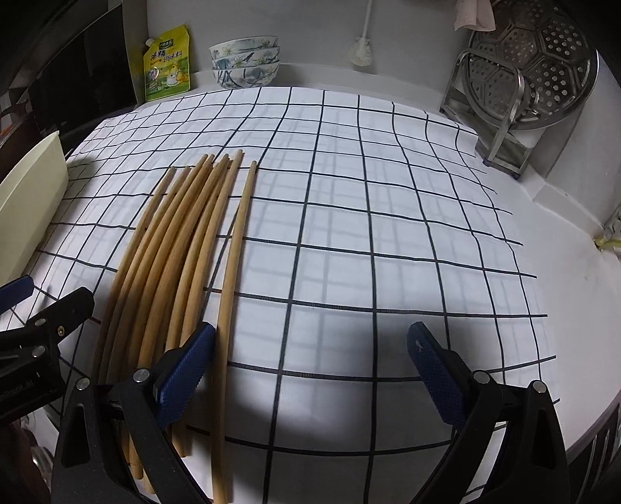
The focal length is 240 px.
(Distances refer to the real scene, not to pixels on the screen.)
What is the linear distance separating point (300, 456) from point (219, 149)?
25.3 centimetres

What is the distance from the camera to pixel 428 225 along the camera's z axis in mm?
166

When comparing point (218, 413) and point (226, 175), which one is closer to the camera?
point (218, 413)

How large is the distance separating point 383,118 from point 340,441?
1.086 feet

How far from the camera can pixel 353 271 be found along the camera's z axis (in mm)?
140

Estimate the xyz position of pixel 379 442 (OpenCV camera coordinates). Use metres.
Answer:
(0.032, 0.085, 0.087)

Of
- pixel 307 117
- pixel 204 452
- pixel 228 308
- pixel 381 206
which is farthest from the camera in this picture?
pixel 307 117

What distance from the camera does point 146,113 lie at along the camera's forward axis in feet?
0.89

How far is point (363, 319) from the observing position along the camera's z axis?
124 mm

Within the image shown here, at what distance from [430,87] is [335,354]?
51.8 centimetres

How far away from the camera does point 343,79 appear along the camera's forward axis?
358 mm

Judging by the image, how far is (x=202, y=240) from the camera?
14.3 centimetres

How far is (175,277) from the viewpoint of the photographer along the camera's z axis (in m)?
0.13

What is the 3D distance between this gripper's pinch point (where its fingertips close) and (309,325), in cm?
1.1

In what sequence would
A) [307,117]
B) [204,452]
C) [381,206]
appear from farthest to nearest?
[307,117] → [381,206] → [204,452]

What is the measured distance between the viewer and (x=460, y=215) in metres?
0.18

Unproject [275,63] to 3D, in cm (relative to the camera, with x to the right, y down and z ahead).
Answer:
(-5.8, -32.2, 27.8)

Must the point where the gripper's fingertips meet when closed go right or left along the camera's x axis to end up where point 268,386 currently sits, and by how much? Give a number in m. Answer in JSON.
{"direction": "left", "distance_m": 0.022}

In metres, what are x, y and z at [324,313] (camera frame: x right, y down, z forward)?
(0.007, 0.026, 0.124)

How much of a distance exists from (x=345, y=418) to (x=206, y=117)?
351mm

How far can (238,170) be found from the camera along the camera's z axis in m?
0.19

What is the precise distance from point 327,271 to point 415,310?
57 millimetres

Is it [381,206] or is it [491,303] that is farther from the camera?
[381,206]

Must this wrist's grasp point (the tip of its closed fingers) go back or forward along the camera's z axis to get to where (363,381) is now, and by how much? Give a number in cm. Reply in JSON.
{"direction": "back", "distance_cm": 2.4}

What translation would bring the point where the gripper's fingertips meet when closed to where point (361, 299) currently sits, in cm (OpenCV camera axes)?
(2.6, -1.7, 0.1)

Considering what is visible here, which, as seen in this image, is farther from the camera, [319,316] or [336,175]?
[336,175]

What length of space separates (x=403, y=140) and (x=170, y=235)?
0.26 meters
